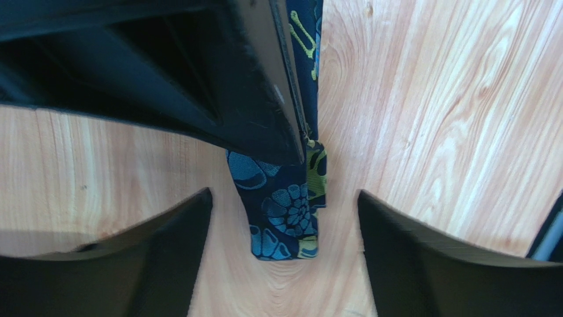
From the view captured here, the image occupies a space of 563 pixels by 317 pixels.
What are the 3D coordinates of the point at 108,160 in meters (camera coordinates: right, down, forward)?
(-0.099, 0.000, 0.158)

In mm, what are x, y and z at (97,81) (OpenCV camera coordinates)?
(-48, -20, 72)

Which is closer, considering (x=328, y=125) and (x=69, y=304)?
(x=69, y=304)

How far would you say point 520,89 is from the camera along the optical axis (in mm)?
153

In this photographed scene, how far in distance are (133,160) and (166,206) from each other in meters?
0.033

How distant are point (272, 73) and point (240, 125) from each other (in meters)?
0.032

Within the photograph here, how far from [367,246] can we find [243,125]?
79mm

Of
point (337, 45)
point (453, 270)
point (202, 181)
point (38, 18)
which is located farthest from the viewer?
point (202, 181)

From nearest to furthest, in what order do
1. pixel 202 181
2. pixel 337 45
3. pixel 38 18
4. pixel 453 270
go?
pixel 38 18
pixel 453 270
pixel 337 45
pixel 202 181

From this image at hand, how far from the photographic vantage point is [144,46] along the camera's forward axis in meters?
0.058

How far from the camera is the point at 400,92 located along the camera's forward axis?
0.494ft

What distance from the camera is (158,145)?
0.156 m

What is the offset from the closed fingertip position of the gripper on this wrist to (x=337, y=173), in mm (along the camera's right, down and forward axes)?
(31, -12, 18)

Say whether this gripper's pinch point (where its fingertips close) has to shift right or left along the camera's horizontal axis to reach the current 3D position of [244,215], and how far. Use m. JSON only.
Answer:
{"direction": "left", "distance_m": 0.024}

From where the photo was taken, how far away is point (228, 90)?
0.075 metres

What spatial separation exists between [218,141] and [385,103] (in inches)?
3.77

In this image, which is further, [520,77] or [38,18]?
[520,77]

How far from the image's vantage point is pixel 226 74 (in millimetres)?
67

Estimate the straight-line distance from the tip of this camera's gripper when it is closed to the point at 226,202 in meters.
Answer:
0.041

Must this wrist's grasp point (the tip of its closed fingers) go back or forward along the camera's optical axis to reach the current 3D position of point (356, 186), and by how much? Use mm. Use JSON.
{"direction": "forward", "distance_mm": 22}

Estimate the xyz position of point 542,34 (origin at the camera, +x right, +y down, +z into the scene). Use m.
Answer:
(0.129, -0.064, 0.142)

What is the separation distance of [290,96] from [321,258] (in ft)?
0.446

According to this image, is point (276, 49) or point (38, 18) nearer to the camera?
point (38, 18)

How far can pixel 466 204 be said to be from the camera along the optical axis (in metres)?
0.179

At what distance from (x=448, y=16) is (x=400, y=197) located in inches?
3.93

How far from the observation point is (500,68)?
0.485ft

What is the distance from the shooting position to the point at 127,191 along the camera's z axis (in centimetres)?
16.6
